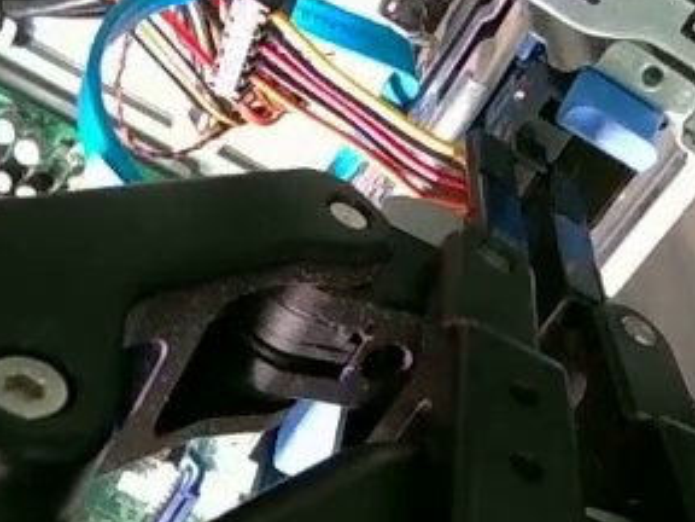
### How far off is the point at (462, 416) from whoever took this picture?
8.6 centimetres.

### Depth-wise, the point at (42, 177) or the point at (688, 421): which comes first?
The point at (688, 421).

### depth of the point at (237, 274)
9.7 centimetres.

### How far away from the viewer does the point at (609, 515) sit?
9.6 centimetres.

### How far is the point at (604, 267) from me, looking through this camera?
16.7 centimetres.

